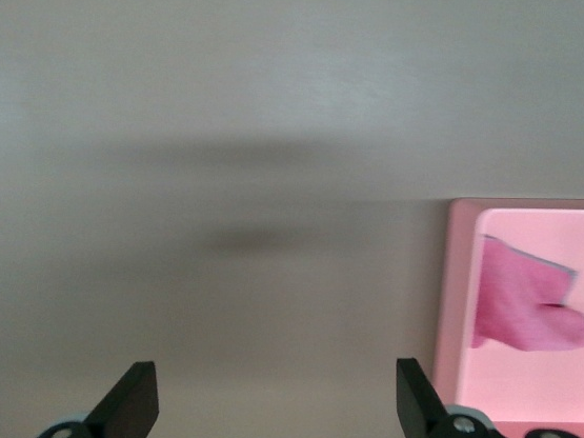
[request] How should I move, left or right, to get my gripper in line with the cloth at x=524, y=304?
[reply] Right
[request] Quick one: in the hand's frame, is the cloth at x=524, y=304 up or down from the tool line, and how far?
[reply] 8.3 cm down
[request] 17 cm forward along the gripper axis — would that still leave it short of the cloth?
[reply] Yep
